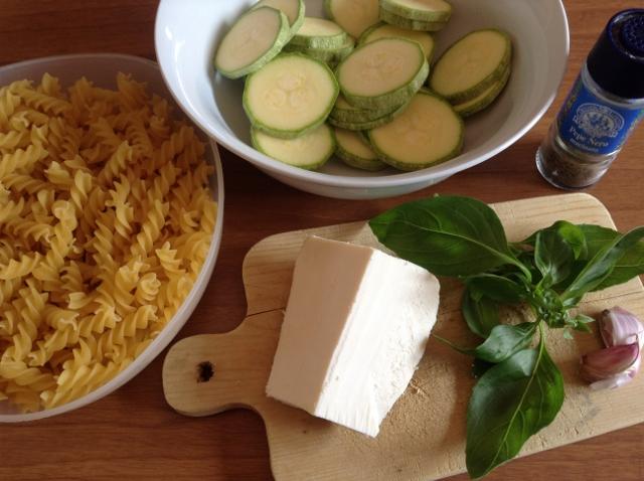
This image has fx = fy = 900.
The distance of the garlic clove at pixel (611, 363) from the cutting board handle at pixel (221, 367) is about twenty centimetres.
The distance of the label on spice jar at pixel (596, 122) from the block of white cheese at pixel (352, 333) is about seventeen centimetres.
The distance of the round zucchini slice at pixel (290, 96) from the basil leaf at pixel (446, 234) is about twelve centimetres.
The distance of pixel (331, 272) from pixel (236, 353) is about seven centimetres.
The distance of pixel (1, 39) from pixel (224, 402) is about twenty-nine centimetres.
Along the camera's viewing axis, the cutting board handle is forty-eight centimetres out.
